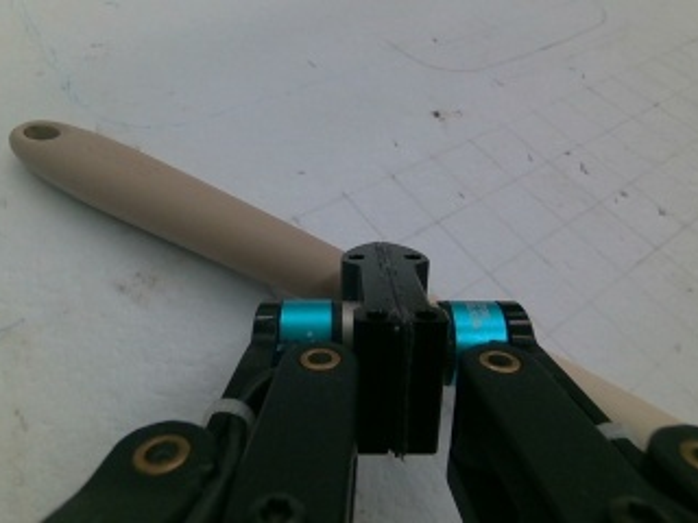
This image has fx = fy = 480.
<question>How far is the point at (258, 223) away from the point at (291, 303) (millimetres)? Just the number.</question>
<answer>35</answer>
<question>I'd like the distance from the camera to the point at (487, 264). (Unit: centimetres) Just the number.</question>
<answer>14.8</answer>
